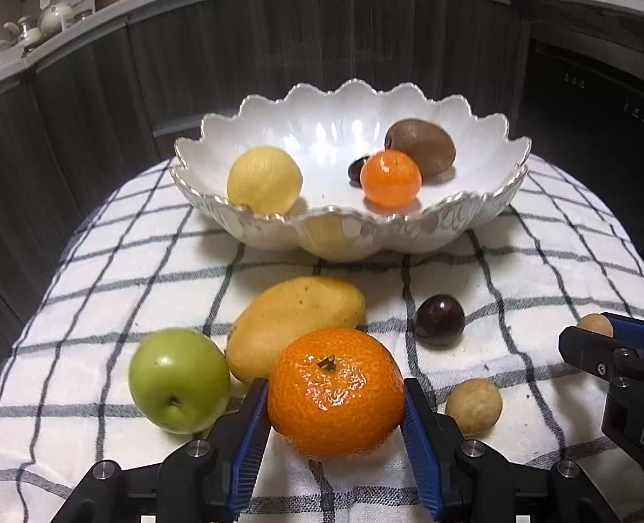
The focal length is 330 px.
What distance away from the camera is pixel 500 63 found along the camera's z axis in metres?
0.667

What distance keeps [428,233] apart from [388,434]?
110 millimetres

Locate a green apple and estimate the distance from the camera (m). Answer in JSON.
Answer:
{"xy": [179, 378], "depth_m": 0.119}

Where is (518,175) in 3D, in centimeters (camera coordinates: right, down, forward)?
(11.4, -5.4, 16.7)

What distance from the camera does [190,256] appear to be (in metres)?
0.240

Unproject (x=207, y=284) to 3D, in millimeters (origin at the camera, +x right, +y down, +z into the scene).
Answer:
(-78, 14, 215)

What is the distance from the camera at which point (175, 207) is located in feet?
0.988

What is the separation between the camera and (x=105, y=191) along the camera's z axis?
2.929 ft

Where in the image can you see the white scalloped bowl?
[474, 216]

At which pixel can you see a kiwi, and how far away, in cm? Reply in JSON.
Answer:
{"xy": [420, 146], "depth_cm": 26.2}

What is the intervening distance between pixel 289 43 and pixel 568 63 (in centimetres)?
63.1

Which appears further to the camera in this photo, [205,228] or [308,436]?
[205,228]

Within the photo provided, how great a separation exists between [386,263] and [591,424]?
6.46 inches

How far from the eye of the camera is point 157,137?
80.2 cm

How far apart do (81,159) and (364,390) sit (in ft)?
3.634

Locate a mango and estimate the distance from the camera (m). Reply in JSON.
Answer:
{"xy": [296, 321], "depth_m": 0.145}

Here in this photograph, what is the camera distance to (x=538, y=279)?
19.8 cm

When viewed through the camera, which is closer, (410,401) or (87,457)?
(410,401)

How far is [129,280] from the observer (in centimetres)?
22.6

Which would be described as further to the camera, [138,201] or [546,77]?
[546,77]

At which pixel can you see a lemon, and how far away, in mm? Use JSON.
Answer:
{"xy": [264, 179], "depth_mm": 219}

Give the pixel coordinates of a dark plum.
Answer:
[356,169]

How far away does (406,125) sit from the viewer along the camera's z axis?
0.270 m
